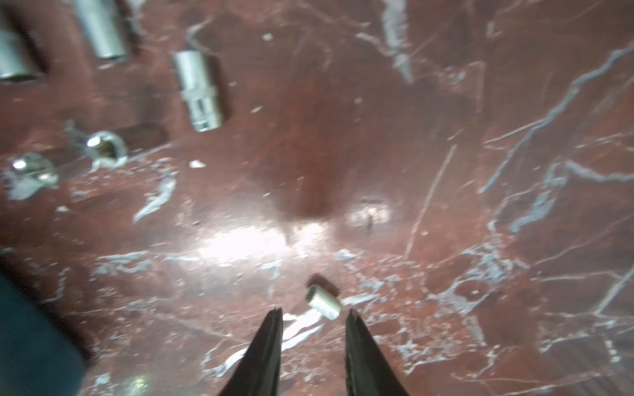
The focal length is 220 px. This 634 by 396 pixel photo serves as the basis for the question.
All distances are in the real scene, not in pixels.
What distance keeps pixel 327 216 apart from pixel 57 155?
115mm

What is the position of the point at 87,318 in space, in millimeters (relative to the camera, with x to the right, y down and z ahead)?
(-142, 73, 141)

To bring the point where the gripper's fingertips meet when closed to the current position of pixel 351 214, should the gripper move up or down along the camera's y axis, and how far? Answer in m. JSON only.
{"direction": "up", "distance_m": 0.041}

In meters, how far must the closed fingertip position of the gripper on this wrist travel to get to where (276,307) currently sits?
0.05

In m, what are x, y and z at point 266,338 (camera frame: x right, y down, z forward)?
(-0.015, 0.045, 0.076)

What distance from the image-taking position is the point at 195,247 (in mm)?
122

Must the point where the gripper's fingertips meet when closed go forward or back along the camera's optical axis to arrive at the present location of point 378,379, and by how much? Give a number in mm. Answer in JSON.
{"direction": "back", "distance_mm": 35}

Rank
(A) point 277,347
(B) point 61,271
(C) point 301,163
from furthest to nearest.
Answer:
1. (B) point 61,271
2. (C) point 301,163
3. (A) point 277,347

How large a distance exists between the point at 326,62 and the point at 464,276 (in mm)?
133

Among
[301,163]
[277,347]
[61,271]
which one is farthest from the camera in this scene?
[61,271]

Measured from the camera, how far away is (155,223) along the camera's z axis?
11.6 cm

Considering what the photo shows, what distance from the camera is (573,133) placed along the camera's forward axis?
0.331 feet

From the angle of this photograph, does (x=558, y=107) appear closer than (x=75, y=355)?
Yes

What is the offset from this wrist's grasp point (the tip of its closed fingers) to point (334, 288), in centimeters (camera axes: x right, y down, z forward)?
(1.3, 0.2, 3.8)

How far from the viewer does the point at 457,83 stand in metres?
0.09

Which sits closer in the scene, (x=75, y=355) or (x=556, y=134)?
(x=556, y=134)

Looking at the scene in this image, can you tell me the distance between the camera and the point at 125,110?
9.6cm

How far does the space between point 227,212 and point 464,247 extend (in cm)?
12.9

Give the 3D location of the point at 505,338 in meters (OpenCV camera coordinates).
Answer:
(0.131, 0.091, 0.150)

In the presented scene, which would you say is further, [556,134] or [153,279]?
[153,279]

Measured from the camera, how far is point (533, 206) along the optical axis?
114 millimetres

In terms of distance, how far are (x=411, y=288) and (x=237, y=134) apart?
126 millimetres

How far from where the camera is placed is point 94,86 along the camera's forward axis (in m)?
0.09

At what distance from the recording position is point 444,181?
109 millimetres

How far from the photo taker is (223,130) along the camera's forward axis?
0.10 meters

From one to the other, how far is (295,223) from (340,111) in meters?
0.06

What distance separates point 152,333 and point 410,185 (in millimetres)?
181
